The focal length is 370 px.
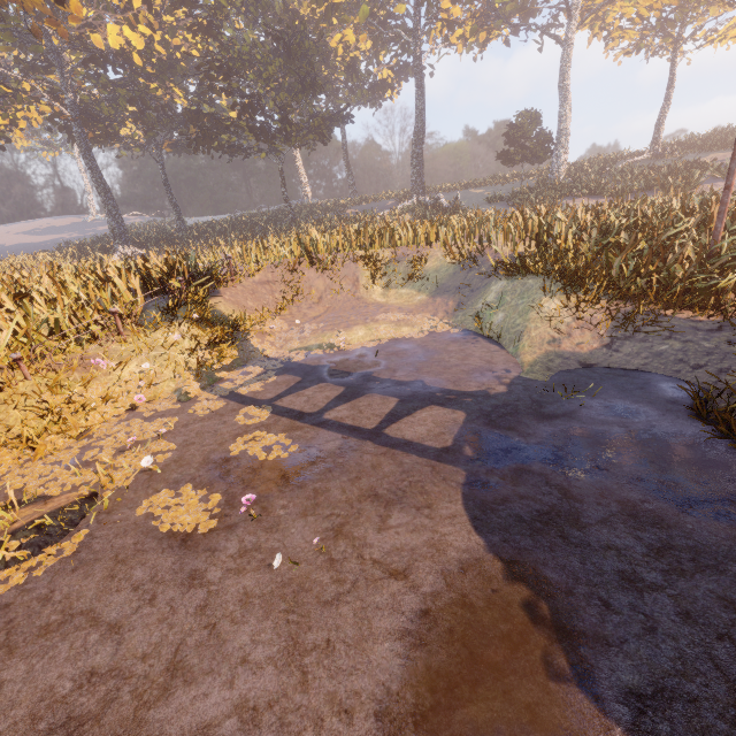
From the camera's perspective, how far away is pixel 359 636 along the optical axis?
2.96 metres

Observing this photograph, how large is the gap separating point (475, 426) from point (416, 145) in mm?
39023

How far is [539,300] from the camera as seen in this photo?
27.8 ft

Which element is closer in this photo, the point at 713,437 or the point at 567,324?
the point at 713,437

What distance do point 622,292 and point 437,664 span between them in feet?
27.0

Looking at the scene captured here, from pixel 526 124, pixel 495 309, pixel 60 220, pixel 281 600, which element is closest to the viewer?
pixel 281 600

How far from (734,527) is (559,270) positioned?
6657 mm

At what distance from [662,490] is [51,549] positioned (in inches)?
270

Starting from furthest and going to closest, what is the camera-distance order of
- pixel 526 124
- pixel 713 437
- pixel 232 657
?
pixel 526 124 > pixel 713 437 > pixel 232 657

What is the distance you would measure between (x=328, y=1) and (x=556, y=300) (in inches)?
1763

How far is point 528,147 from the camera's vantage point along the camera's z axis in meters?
32.0

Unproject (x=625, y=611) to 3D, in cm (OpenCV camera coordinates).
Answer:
(205, 194, 293)

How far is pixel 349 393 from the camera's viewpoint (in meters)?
7.10

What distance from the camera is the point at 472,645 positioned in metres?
2.82

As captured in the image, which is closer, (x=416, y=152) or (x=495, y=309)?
(x=495, y=309)

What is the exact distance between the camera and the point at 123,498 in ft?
16.0

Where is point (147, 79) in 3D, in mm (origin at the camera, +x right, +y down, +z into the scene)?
(-22367, -29258, 37375)

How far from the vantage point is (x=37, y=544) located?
4172mm

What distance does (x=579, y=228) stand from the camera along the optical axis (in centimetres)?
1071

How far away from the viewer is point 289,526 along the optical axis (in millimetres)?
4129

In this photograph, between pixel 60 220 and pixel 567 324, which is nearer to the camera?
pixel 567 324

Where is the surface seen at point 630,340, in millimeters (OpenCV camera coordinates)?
(5157, -530, 7223)

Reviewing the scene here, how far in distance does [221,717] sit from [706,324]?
30.9 feet
